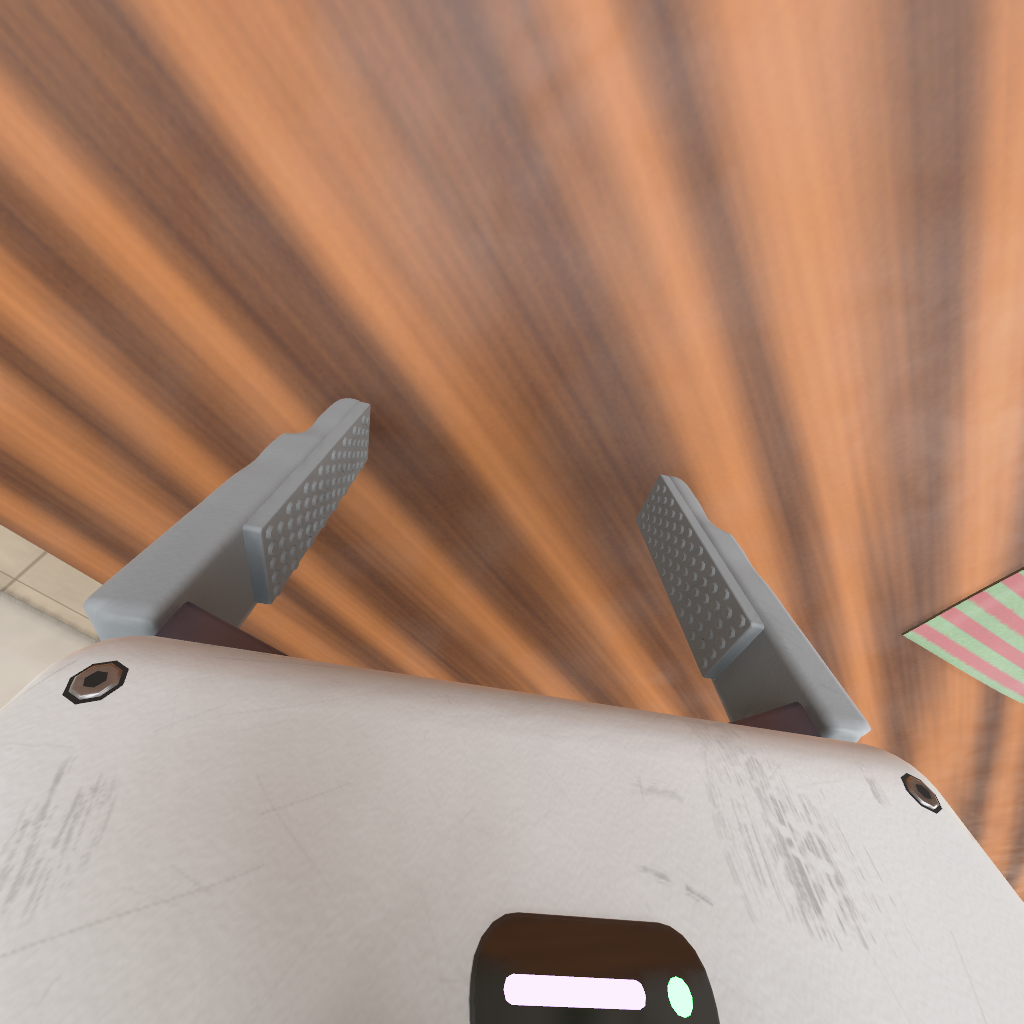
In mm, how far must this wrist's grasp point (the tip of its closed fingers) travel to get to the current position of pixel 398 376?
56

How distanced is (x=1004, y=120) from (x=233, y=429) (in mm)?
263

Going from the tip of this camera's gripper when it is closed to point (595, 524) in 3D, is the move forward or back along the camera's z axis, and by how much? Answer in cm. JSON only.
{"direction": "forward", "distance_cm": 4.1}

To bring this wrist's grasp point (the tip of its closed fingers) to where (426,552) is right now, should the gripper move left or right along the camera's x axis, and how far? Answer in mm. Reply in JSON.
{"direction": "left", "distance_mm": 44}

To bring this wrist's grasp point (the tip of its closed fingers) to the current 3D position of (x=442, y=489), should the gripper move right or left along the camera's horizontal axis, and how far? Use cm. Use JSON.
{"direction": "left", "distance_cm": 3.2}

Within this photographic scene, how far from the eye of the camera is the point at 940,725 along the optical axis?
285mm

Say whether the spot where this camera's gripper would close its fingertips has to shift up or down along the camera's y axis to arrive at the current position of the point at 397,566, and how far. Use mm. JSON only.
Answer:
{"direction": "down", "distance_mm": 45}

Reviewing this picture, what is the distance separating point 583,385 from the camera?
15.0 centimetres

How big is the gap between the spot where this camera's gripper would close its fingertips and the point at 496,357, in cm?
4.0

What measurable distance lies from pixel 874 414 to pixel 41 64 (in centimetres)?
28.1

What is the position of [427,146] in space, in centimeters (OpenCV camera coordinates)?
(-2.4, -10.3, 11.2)

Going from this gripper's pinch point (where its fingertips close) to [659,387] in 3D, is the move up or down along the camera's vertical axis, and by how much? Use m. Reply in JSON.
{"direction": "up", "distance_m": 0.031}

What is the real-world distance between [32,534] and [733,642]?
12.11 inches

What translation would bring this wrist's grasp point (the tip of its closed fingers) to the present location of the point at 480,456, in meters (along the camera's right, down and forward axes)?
(-0.014, -0.007, 0.022)

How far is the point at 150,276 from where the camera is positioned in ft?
0.430

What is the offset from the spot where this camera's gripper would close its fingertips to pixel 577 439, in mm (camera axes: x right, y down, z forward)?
(26, -13, 17)

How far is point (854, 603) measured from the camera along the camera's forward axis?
0.214 meters

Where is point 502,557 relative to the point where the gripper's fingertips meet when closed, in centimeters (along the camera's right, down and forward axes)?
(-0.6, 3.9, 5.4)

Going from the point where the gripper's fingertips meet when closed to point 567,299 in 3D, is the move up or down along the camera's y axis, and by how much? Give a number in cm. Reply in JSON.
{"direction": "up", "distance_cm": 5.5}

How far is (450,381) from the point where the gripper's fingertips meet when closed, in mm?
41
